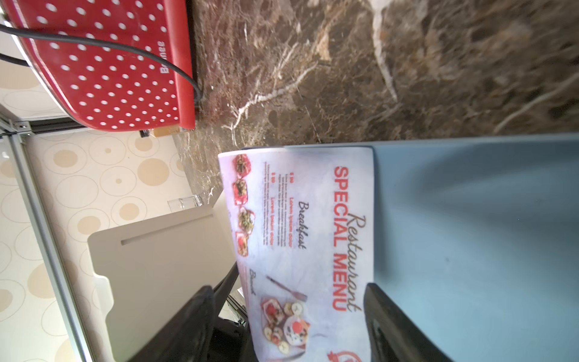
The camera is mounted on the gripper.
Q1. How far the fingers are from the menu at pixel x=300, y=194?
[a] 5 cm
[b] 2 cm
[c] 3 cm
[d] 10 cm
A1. a

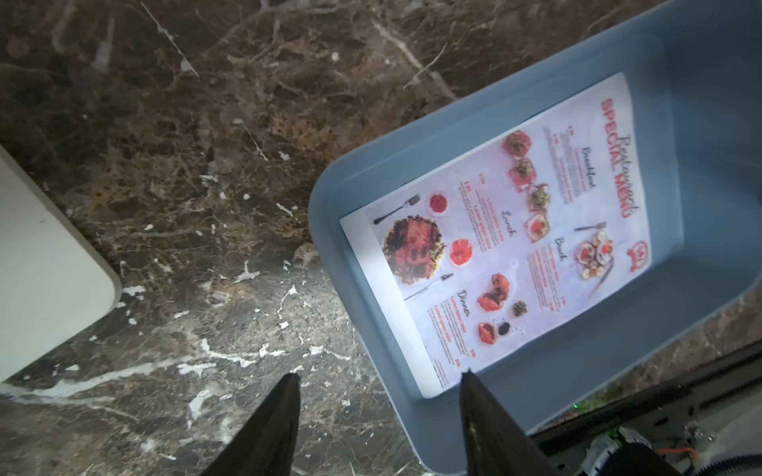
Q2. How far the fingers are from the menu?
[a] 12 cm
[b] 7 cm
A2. a

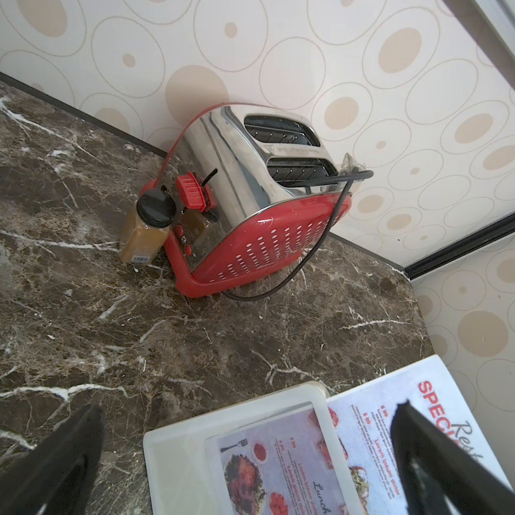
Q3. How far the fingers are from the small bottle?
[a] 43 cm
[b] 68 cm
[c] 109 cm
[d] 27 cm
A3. d

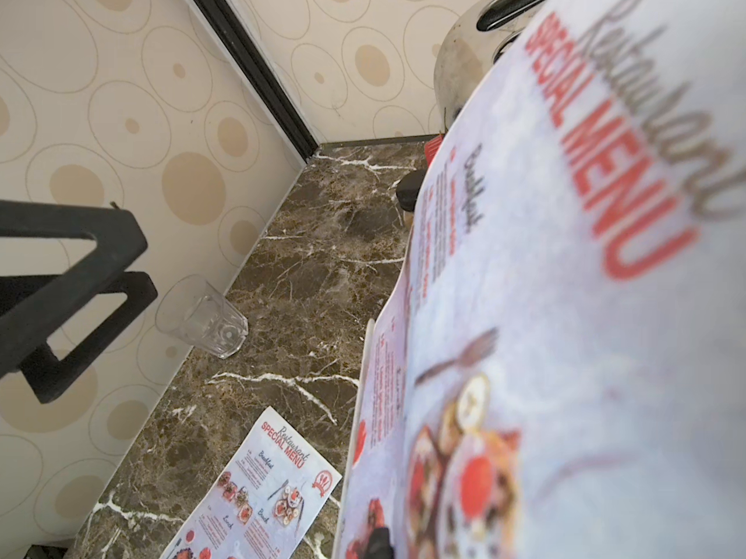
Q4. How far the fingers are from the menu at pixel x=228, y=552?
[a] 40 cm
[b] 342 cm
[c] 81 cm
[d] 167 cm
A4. a

